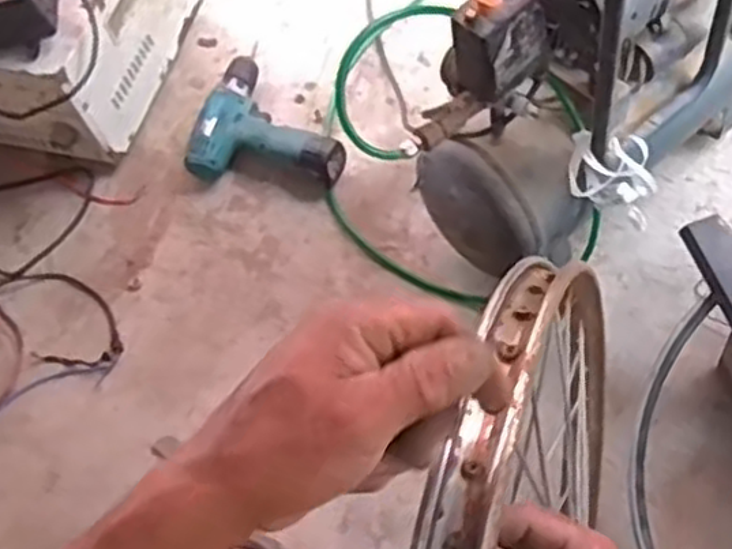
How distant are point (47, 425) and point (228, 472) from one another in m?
0.770

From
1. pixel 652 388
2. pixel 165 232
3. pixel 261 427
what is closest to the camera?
pixel 261 427

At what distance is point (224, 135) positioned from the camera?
116.1cm

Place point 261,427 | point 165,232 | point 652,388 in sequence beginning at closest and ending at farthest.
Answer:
point 261,427
point 652,388
point 165,232

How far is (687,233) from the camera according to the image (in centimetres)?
85.1

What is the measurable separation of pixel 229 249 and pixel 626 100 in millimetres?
509

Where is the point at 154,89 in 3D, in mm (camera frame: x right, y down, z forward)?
(-273, -244, 1254)

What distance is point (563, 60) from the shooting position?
85.6 centimetres

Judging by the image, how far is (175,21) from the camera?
1282mm

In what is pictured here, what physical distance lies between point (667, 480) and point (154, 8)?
890 mm

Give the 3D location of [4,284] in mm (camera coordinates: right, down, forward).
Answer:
(-428, 16, 1148)

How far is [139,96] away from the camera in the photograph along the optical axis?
1.225 meters

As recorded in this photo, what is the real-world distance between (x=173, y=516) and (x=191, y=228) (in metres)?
0.830

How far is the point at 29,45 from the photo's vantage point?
3.586 ft

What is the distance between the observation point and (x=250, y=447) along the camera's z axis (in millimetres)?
340

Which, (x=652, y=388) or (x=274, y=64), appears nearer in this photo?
(x=652, y=388)

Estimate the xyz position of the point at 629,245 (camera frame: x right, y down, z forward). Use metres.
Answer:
(0.325, -0.036, 1.037)

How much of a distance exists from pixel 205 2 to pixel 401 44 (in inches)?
12.16

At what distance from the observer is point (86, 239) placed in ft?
3.843

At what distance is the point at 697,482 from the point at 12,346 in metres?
0.810

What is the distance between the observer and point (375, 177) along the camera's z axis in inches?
45.43
